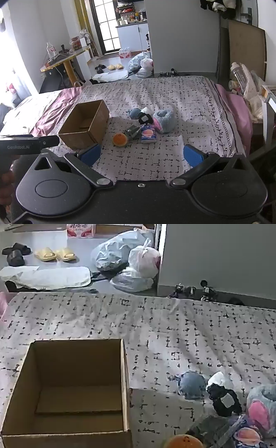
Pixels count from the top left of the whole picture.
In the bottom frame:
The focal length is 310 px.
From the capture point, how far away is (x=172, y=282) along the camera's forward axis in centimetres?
177.5

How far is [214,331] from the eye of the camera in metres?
0.713

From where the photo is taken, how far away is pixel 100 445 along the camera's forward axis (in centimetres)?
33.4

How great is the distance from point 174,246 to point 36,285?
850 millimetres

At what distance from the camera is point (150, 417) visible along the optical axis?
1.558 feet

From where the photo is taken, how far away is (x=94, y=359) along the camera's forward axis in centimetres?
50.3

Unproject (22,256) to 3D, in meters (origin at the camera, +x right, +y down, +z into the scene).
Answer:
(-0.896, -0.649, 2.247)

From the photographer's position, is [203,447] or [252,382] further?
[252,382]

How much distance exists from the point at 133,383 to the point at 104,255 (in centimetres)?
147.6

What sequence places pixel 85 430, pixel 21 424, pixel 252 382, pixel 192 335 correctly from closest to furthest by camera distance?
1. pixel 21 424
2. pixel 85 430
3. pixel 252 382
4. pixel 192 335

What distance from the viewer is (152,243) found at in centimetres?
188.0

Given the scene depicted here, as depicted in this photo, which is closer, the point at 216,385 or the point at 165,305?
the point at 216,385

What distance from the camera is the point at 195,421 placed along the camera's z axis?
0.475 metres

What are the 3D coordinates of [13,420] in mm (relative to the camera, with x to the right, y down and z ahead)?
(-161, 102, 364)

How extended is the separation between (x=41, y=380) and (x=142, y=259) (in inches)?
52.36

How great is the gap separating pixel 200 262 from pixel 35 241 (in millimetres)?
1595

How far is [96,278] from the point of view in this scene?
1.941m
